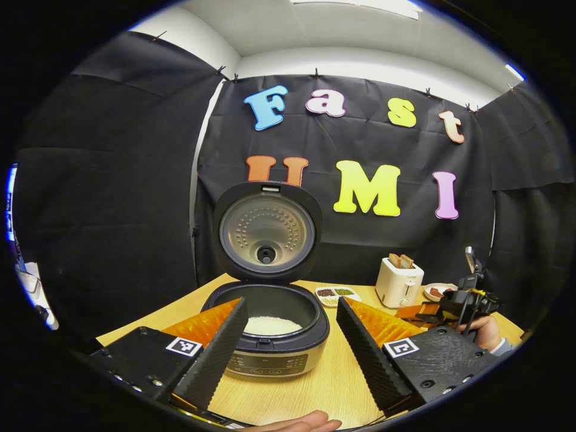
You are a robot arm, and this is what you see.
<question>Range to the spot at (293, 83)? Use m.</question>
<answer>0.888 meters</answer>
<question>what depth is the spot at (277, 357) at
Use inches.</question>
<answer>7.4 inches</answer>
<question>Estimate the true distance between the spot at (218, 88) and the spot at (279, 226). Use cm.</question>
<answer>119.1 centimeters</answer>
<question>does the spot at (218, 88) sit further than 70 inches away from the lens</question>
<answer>No</answer>
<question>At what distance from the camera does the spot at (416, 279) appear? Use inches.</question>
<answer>18.4 inches</answer>
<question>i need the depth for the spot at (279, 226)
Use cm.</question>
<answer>38.7 centimeters</answer>
